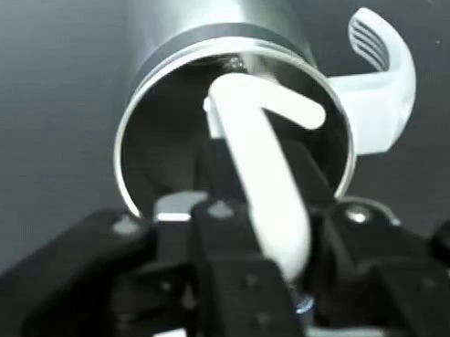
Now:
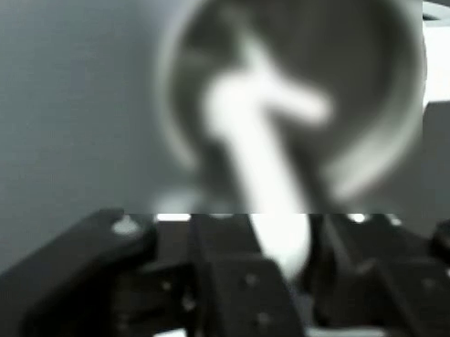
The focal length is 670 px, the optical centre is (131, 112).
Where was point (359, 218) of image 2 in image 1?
on the gripper
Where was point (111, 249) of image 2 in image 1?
on the gripper
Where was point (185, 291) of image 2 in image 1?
on the gripper
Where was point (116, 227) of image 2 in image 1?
on the gripper
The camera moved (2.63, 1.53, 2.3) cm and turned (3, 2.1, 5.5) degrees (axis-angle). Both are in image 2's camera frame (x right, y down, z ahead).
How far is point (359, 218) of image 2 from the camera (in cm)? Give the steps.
Match in image 1: it moves with the camera, so can't triangulate
Depth ≈ 12.8 cm
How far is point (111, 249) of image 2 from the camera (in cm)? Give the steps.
Match in image 1: it moves with the camera, so can't triangulate
Depth ≈ 11.3 cm
